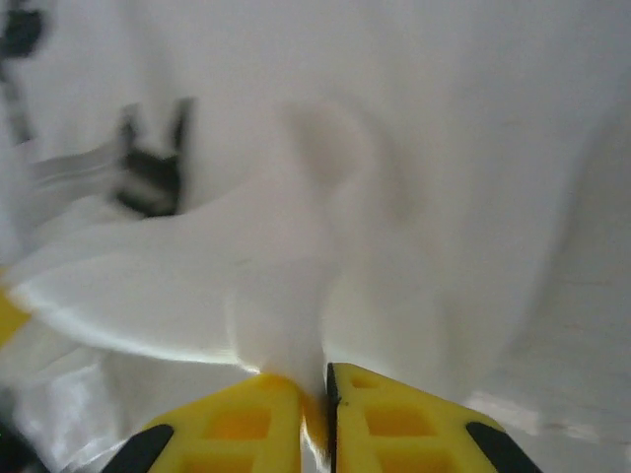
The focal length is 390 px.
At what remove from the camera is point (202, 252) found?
0.216m

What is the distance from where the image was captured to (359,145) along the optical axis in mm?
165

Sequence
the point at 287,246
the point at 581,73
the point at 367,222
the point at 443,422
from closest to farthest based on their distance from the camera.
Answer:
the point at 443,422 < the point at 581,73 < the point at 367,222 < the point at 287,246

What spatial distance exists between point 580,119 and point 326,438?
4.83 inches

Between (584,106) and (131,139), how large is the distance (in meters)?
0.241

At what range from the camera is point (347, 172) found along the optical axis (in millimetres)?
170

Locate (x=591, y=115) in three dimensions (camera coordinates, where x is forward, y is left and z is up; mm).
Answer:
(121, -88, 39)

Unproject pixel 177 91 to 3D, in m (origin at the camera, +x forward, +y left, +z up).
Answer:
(0.220, 0.076, 0.084)

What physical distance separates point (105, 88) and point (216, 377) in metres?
0.204

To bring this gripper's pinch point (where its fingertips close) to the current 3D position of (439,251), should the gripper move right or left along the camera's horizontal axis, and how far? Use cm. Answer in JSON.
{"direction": "right", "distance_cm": 5.0}

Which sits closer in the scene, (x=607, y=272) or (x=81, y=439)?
(x=607, y=272)

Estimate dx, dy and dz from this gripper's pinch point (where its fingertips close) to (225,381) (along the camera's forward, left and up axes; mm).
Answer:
(148, 55, -55)

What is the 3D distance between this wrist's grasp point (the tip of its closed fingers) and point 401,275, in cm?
8.3

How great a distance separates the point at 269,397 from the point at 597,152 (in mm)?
124

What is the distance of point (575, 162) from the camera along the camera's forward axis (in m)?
0.125

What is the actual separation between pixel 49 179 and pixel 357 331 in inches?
11.46

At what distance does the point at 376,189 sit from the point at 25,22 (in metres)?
0.321

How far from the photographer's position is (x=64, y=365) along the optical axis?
0.270 metres

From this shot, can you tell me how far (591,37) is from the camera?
118mm

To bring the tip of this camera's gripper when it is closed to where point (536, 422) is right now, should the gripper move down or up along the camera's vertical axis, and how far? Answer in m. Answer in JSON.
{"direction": "down", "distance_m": 0.035}

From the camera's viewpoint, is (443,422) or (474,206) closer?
(443,422)

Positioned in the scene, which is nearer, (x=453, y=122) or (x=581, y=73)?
(x=581, y=73)

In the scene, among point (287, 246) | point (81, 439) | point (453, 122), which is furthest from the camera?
point (81, 439)

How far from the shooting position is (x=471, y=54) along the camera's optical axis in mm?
136

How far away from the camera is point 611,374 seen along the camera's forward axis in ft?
0.425

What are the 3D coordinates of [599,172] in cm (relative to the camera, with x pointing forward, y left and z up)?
(12.2, -9.2, 2.1)

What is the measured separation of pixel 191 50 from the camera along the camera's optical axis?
0.687ft
